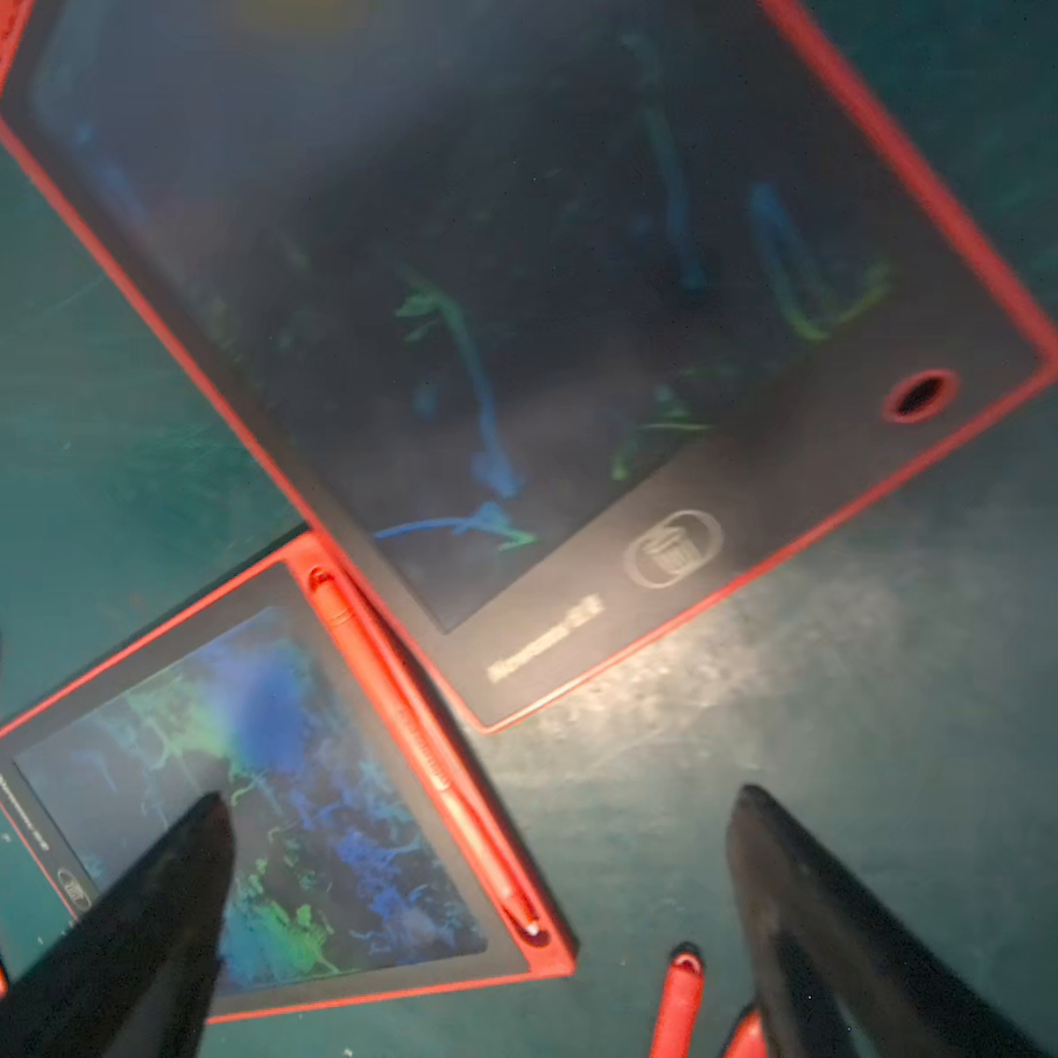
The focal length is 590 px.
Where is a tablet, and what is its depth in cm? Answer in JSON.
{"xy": [264, 703], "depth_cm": 19.1}
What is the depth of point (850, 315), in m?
0.112
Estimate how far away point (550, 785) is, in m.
0.165
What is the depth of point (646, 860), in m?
0.161
